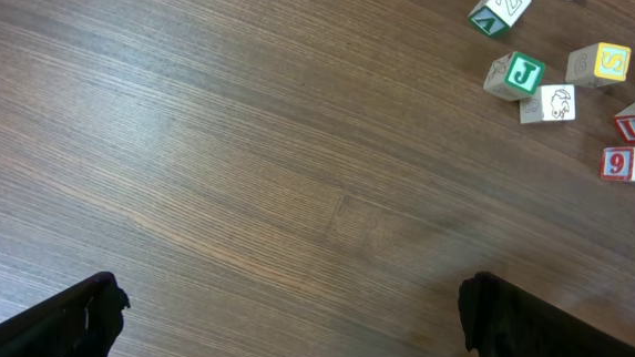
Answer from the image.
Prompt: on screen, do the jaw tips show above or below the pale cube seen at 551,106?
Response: below

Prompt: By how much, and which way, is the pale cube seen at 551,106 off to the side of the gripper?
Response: right 22.1 centimeters

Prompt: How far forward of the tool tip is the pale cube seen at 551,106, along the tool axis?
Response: roughly 22.8 centimeters

